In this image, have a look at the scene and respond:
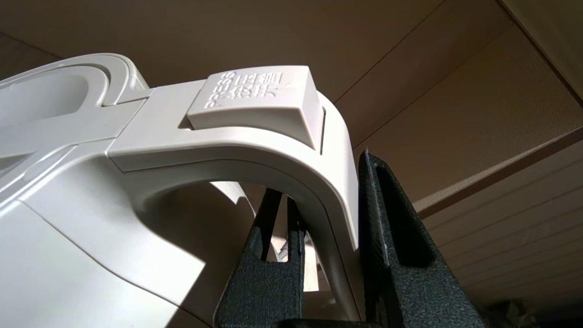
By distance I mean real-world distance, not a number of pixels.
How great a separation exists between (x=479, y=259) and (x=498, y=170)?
2.883 feet

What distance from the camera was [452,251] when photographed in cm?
90.6

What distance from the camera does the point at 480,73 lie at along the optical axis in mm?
270

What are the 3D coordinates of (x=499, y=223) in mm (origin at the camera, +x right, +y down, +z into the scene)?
(499, 143, 772)

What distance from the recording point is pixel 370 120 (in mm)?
401

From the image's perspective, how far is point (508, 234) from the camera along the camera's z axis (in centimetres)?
82.1

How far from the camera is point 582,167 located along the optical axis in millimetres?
598

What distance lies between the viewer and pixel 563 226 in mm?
782

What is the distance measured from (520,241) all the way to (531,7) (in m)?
0.920

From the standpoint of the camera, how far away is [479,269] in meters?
1.012

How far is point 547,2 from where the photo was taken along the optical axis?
0.136 m

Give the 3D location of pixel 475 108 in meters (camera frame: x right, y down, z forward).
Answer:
(0.145, -0.044, 0.258)

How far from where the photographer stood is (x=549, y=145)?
200mm

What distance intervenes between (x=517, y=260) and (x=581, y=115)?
959 millimetres

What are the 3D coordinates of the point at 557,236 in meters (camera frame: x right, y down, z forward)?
(0.687, 0.186, 0.822)
